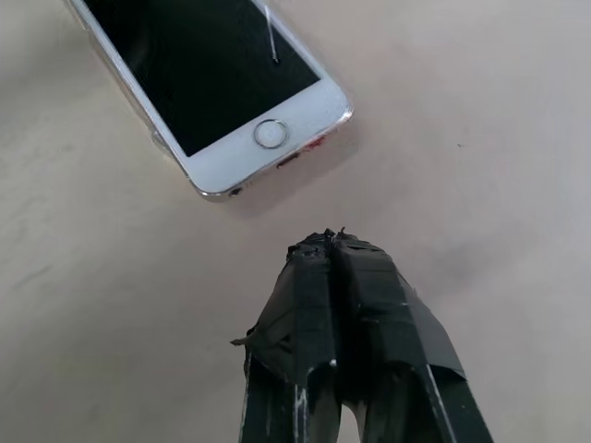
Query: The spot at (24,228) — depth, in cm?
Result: 12.0 cm
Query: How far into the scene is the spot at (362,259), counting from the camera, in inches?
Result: 3.0 in
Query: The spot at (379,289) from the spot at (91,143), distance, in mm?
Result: 111 mm
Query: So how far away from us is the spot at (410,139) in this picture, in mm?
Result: 128 mm
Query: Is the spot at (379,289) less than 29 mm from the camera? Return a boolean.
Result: false
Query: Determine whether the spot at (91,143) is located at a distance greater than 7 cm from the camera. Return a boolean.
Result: true
